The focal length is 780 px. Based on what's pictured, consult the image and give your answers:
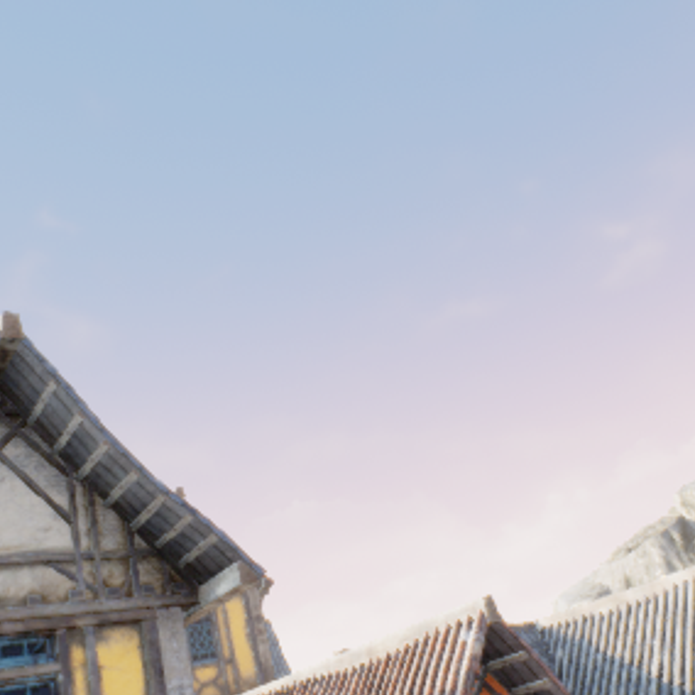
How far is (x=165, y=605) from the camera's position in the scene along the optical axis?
871 cm

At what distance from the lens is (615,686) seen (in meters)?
11.9

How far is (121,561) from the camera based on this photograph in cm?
876

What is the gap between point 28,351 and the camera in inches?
327

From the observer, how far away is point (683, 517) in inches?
1951

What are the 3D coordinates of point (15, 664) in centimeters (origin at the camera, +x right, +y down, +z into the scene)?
(-341, 328, 758)

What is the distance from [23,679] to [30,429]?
284 cm

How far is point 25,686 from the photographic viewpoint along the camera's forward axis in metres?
7.52

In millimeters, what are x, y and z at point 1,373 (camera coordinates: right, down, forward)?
(-3979, 337, 8729)

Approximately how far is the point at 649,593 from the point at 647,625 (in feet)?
1.92

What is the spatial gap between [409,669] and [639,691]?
3986mm

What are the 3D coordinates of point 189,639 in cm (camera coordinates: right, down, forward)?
(-442, 818, 2079)

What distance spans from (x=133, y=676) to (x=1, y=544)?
2.04m

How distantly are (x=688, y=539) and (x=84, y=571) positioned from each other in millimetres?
46586

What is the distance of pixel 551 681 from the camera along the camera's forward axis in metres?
9.62

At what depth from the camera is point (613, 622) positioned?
42.9ft

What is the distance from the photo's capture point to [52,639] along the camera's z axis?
311 inches

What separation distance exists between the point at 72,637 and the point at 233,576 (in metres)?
1.84
